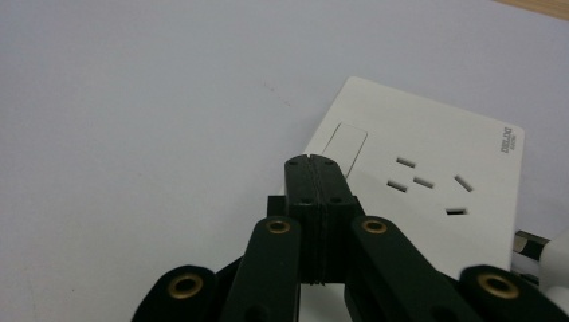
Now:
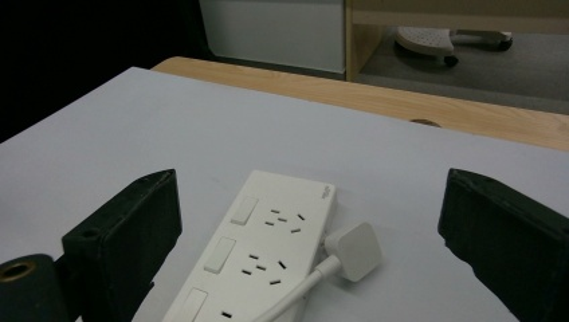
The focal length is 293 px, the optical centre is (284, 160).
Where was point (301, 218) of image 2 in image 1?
[464, 185]
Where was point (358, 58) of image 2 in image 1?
out of view
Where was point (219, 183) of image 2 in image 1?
[275, 92]
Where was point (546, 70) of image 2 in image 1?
out of view
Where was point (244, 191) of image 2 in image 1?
[337, 111]
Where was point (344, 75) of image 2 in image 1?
out of view
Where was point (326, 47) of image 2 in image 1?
out of view
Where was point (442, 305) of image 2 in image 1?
out of view
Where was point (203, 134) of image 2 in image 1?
[246, 11]
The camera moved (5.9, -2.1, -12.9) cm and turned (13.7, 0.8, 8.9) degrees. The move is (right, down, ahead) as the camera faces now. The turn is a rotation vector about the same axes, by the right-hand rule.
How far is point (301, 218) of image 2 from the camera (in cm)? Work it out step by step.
Same point in image 1: (464, 185)
Lens distortion: small
With the camera's turn undone = (464, 185) rotated by (-13.7, -0.8, -8.9) degrees = (472, 228)
Shift in x = 472 - 301 = 171 px
Pixels from centre = 472 - 284 = 188 px
Depth = (focal length * move right - pixels from centre * move ahead) / shift = (293 * 5.9 - 188 * (-12.9)) / 171 = (1728.7 - (-2425.2)) / 171 = 4153.9 / 171 = 24.3 cm
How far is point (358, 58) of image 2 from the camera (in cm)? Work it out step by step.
Same point in image 1: out of view, so can't triangulate
Depth by eye ~ 153.8 cm
